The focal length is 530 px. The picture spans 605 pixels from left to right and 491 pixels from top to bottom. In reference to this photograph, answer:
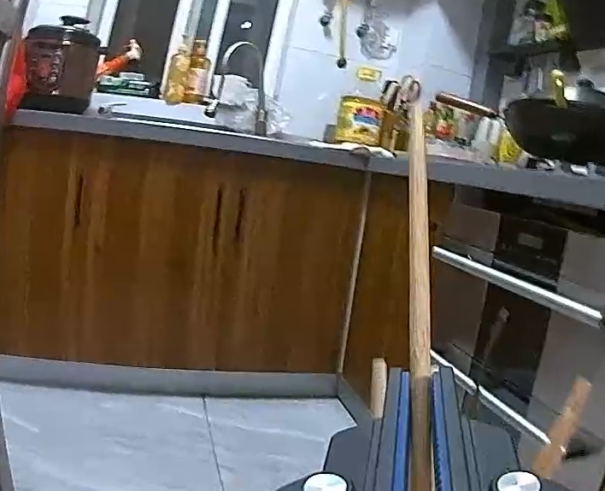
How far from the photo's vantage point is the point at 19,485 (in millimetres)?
978

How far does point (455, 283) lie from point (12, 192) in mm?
1195

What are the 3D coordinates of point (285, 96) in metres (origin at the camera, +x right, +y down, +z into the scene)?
(-0.079, -0.582, 2.013)

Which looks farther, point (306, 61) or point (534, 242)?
point (306, 61)

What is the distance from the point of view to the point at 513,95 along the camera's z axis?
175.4 centimetres

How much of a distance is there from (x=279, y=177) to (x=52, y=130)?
2.199ft

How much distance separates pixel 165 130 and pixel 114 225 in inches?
11.50

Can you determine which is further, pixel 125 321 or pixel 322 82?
pixel 322 82

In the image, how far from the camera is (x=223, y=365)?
1560 millimetres

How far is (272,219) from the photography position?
1520 mm

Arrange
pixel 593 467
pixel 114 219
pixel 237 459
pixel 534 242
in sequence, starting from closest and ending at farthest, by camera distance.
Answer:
pixel 593 467
pixel 534 242
pixel 237 459
pixel 114 219

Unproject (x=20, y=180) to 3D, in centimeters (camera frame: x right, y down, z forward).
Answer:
(-79.9, -17.9, 131.8)

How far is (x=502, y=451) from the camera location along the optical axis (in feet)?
0.284

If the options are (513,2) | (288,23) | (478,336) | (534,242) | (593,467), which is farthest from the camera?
(288,23)

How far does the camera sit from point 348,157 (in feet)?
4.975

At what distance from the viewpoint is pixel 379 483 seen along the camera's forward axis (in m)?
0.082

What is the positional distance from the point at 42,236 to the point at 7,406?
0.484 metres

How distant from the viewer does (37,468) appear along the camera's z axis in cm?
105.7

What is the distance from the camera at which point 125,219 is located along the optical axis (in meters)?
1.413

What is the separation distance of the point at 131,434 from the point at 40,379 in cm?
37.4

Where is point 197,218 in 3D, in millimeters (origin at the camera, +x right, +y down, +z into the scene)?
(-297, -76, 1465)

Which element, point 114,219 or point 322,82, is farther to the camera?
point 322,82

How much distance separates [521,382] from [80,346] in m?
1.206
